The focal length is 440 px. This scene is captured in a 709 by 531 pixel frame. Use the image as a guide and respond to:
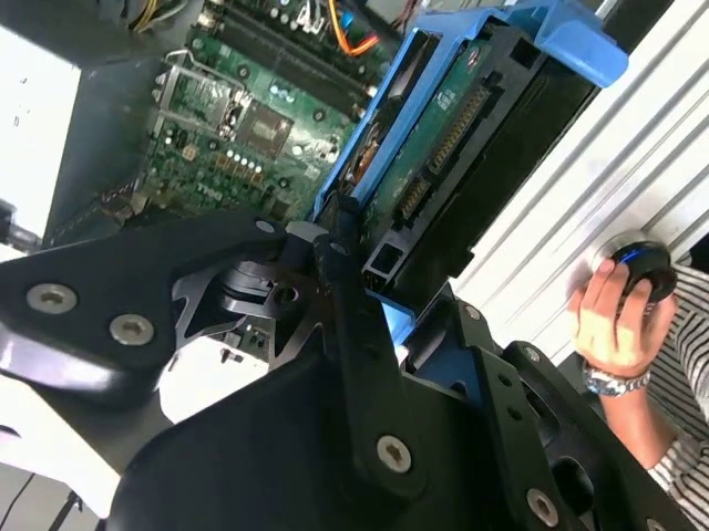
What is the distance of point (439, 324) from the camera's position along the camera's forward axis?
4.88 inches

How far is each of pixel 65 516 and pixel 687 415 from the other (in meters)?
1.488

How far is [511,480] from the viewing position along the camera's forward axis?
68mm

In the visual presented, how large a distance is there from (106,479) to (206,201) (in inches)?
16.32

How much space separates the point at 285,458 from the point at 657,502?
0.235 ft

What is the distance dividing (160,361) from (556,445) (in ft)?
0.282

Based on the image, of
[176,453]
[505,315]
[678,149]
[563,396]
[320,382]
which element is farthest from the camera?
[505,315]

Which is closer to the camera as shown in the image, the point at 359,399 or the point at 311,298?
the point at 359,399

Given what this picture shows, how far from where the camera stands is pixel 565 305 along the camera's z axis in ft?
1.692

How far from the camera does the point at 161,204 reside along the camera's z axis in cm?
44.5

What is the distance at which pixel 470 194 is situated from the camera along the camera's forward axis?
0.111 m

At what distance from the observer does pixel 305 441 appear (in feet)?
0.220

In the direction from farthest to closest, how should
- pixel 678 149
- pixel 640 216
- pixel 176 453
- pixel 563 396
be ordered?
pixel 640 216 > pixel 678 149 > pixel 563 396 > pixel 176 453

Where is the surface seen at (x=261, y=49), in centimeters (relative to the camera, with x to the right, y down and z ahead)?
(-7.5, -17.9, 36.4)

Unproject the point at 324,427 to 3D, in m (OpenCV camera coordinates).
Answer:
(-0.005, 0.027, 0.071)

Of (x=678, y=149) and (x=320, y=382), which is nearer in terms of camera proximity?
(x=320, y=382)

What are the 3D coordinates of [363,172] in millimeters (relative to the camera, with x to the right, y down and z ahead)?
(4, -34, 162)

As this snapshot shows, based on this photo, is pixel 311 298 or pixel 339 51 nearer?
pixel 311 298

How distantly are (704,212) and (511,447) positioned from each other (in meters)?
0.506

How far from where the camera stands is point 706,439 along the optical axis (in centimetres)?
64.8

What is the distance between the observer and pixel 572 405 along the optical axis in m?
0.102

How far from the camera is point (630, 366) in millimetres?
474
